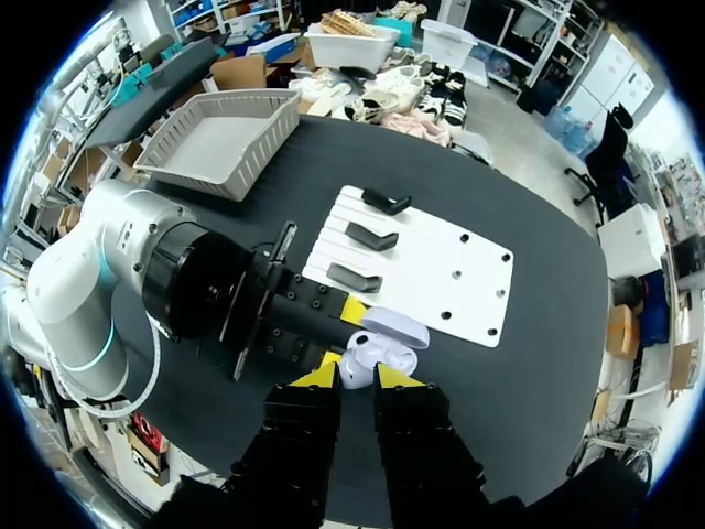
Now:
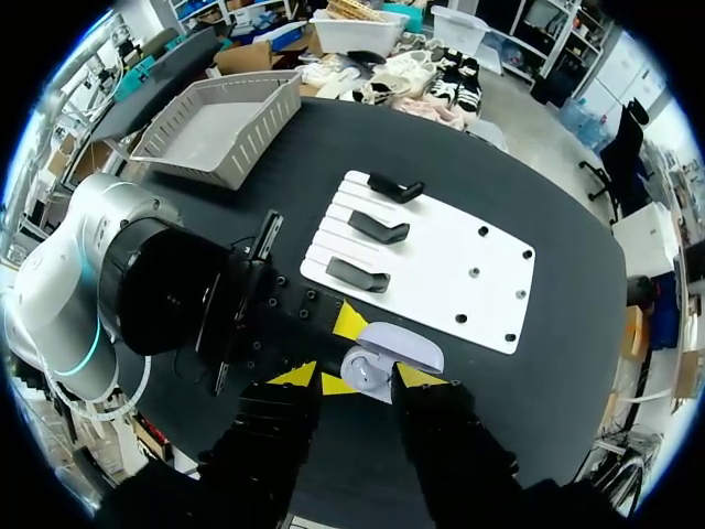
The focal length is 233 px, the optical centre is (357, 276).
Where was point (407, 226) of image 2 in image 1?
[396, 235]
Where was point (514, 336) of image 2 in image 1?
[496, 331]
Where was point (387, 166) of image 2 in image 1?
[378, 182]
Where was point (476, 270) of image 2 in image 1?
[458, 272]
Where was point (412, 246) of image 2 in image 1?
[401, 252]
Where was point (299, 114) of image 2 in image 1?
[296, 131]
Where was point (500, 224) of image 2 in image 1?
[481, 231]
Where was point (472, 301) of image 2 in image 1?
[455, 300]
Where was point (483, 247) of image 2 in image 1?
[464, 252]
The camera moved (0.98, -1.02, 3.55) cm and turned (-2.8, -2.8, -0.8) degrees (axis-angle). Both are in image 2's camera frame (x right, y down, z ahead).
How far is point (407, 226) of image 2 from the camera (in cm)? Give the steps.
In image 1: (396, 235)
Lens distortion: small
Corrected for the turn = (396, 235) rotated by (2.8, 2.8, 0.8) degrees = (409, 223)
Shift in y = 223 - 226 = -3 px, too small to triangulate
Depth ≈ 24.2 cm
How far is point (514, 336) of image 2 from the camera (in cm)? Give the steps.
In image 1: (496, 331)
Lens distortion: too large to triangulate
Depth ≈ 24.0 cm
